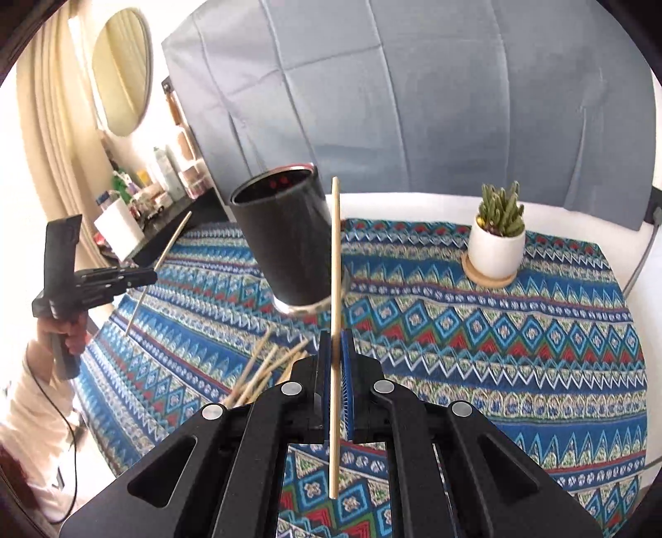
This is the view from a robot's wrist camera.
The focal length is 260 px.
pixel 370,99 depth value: 15.0 inches
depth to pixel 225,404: 9.8 inches
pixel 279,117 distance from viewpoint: 18.8 inches
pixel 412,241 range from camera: 15.3 inches
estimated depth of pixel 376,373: 3.5 inches
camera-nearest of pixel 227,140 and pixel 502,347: pixel 502,347
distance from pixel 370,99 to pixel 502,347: 17.5 inches
